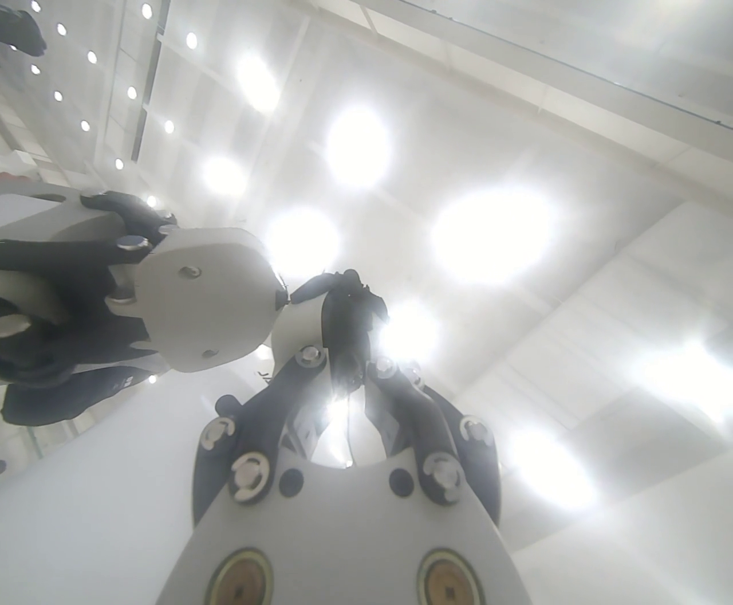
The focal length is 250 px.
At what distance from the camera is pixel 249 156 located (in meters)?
5.361

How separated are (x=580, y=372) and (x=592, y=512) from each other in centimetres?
228.2

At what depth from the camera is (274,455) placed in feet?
0.216

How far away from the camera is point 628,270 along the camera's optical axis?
403.3cm

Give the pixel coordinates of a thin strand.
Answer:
(348,436)

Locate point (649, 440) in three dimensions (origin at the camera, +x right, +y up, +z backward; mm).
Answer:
(4623, -2180, -3969)

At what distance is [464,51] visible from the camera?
3.913 meters

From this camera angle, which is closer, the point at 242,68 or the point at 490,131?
the point at 490,131

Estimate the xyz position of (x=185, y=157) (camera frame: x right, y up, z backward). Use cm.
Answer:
(-363.7, 311.3, -555.3)

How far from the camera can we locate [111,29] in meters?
4.988

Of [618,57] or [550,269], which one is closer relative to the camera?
[618,57]

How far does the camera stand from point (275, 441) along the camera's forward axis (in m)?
0.070

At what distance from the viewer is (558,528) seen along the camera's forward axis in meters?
4.463

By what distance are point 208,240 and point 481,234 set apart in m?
5.476

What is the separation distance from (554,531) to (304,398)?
272.84 inches

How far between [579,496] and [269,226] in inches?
305.09

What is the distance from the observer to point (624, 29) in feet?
9.590

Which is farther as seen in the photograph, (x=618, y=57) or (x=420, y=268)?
(x=420, y=268)
